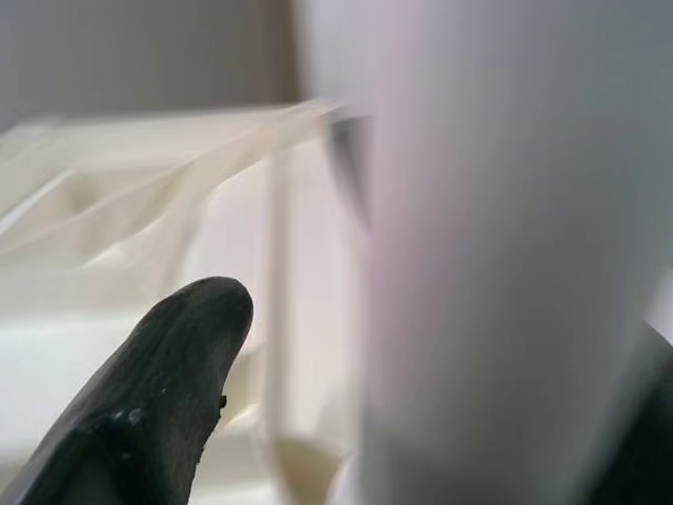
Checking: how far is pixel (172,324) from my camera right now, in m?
About 0.072 m from the camera.
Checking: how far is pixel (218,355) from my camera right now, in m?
About 0.079 m from the camera.
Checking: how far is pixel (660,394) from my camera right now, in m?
About 0.058 m from the camera.
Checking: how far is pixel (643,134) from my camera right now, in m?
About 0.041 m from the camera.
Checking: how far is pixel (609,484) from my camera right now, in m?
About 0.063 m from the camera.
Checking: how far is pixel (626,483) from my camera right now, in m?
About 0.061 m from the camera.
